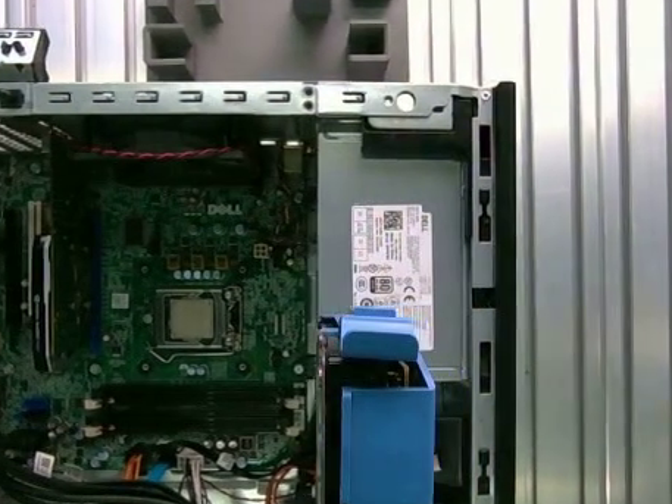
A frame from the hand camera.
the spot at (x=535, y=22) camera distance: 48.3 centimeters
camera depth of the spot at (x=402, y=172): 31.3 centimeters
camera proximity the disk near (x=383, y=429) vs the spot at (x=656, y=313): the disk near (x=383, y=429)
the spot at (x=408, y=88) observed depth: 30.0 centimeters
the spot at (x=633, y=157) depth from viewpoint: 47.9 centimeters
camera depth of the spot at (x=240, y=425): 43.5 centimeters
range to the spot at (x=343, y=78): 46.9 centimeters
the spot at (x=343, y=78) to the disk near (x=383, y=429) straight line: 39.1 centimeters
